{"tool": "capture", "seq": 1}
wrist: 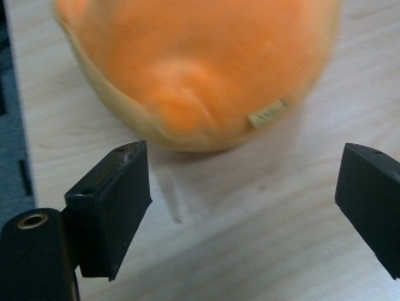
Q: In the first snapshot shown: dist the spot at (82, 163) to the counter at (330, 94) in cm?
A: 18.0
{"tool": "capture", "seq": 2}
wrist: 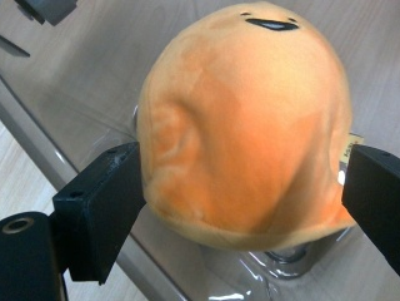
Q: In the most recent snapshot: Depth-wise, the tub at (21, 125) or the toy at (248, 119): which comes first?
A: toy
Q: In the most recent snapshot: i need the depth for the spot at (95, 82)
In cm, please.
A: 25.1
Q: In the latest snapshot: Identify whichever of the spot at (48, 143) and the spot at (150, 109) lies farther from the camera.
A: spot at (48, 143)
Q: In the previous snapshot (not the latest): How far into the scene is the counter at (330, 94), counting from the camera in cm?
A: 18.6
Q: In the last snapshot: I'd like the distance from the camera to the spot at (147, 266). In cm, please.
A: 21.8
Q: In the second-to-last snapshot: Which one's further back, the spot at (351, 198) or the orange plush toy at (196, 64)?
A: orange plush toy at (196, 64)
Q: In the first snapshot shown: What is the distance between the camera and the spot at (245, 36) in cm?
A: 12.0
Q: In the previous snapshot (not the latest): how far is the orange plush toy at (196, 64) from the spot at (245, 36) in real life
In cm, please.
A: 2.5
